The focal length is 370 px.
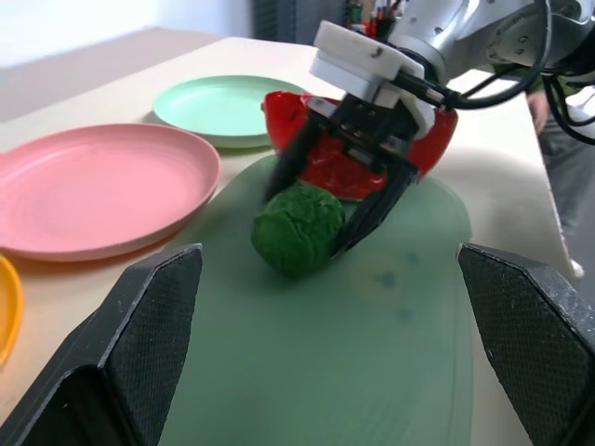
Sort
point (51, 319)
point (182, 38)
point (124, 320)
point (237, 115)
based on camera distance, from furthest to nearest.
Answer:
point (182, 38) > point (237, 115) > point (51, 319) > point (124, 320)

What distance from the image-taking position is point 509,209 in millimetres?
319

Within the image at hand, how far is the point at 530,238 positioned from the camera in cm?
28.9

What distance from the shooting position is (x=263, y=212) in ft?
0.74

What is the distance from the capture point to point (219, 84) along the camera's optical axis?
1.661ft

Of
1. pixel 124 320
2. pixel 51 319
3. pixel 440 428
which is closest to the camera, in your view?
pixel 124 320

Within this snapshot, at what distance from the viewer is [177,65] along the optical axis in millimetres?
626

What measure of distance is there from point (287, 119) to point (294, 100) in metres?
0.01

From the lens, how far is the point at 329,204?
22.6 centimetres

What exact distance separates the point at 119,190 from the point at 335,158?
0.615 feet

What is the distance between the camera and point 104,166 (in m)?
0.34

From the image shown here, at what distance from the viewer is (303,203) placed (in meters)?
0.22

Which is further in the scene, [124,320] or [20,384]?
[20,384]

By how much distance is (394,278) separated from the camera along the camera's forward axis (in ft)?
0.81

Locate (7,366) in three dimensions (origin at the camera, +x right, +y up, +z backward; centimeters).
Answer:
(-15.1, -7.4, -18.9)

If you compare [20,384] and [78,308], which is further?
[78,308]

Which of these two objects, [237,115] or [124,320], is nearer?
[124,320]

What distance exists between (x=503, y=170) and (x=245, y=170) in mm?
263

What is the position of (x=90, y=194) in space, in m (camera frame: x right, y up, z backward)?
(-0.177, 0.025, -0.311)

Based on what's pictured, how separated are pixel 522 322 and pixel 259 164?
0.31m

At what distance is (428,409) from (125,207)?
25.9cm

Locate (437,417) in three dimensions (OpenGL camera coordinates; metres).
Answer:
(0.068, -0.094, -0.176)

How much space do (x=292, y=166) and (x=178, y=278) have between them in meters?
0.21
